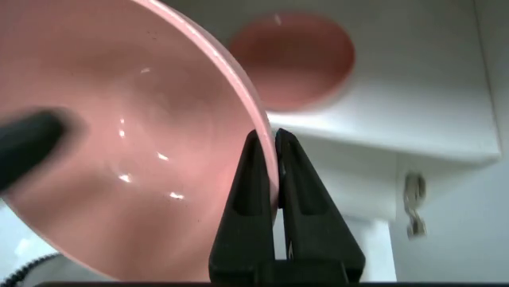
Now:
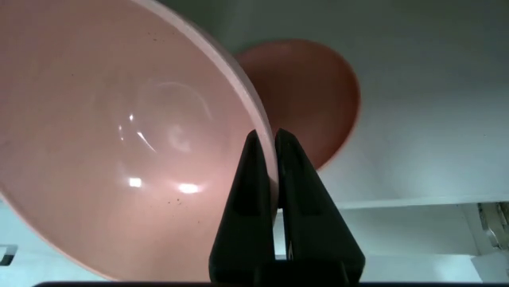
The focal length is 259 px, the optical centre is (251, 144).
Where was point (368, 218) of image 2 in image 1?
[325, 178]
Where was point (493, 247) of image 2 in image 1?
[403, 212]
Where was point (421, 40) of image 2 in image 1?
[402, 44]
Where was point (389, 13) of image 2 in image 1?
[388, 20]
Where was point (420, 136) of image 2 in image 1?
[379, 101]
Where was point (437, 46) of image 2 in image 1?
[410, 52]
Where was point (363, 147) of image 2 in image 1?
[342, 98]
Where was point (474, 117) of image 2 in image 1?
[414, 99]
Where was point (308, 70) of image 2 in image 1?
[321, 39]
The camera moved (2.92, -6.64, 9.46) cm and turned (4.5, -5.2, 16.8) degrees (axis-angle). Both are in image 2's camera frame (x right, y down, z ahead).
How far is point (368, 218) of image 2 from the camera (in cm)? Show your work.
Match in image 1: (325, 178)
Lens distortion: small
Corrected for the turn = (325, 178) rotated by (-4.5, 5.2, -16.8) degrees = (362, 173)
Parallax in y = 173 - 218 = -45 px
Pixels from centre = 173 - 144 = 29 px
Depth = (focal length · move down - pixels from centre · move ahead) / parallax = (259 · (-6.64) - 29 · 9.46) / (-45) = (-1719.76 - 274.34) / (-45) = -1994.1 / (-45) = 44.3 cm
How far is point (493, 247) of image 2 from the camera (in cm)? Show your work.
Match in image 1: (403, 212)
Lens distortion: too large to triangulate
Estimated depth ≈ 32.3 cm
